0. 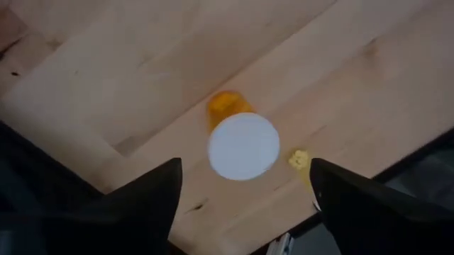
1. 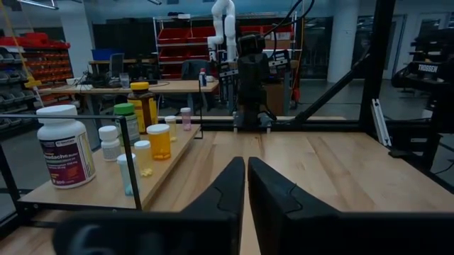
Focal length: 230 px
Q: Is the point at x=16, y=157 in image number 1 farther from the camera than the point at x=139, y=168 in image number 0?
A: Yes.
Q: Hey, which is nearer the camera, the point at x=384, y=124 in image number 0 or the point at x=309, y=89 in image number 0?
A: The point at x=309, y=89 in image number 0.
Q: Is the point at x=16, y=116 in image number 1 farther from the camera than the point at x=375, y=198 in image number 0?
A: Yes.
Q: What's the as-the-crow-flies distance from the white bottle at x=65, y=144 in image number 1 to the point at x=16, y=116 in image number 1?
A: 70mm.
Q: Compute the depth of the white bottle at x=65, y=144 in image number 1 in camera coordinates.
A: 353mm.
